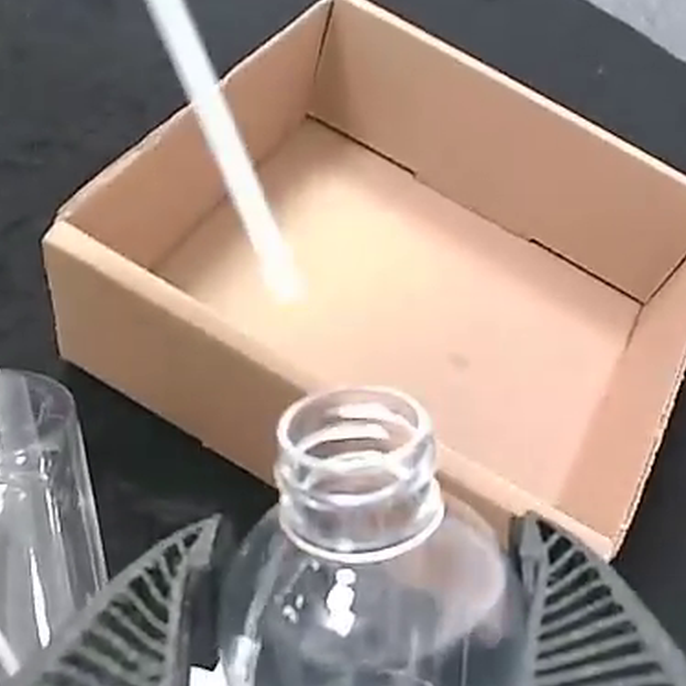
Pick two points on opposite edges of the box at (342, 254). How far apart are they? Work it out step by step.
Actual size ≈ 16.1 cm
Endpoints: (140, 143), (662, 429)
Size in pixels = √((662 - 140)² + (429 - 143)²) = 595 px
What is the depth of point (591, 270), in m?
0.315
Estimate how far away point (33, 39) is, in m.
0.316
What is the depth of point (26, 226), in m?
0.271
